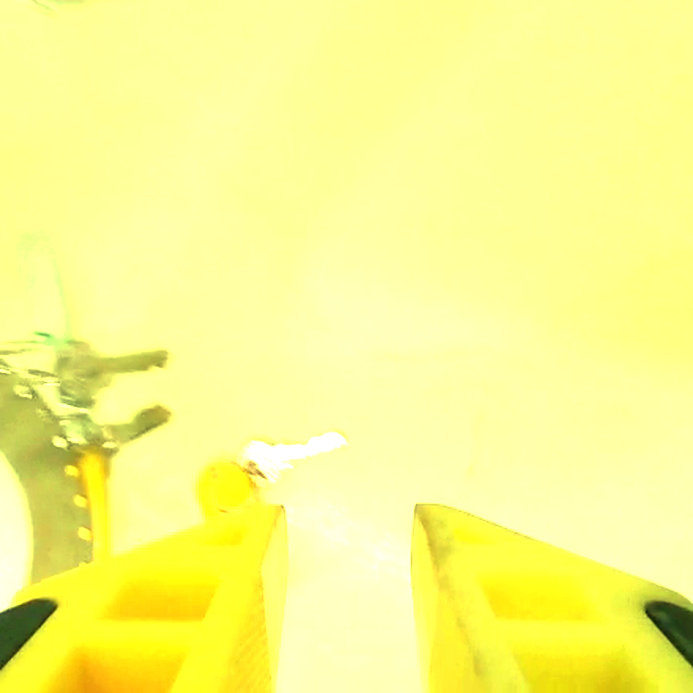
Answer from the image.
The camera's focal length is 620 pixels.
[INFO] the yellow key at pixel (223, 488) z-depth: 21.2 cm
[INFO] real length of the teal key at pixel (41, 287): 4.7 cm
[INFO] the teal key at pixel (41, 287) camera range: 24.0 cm
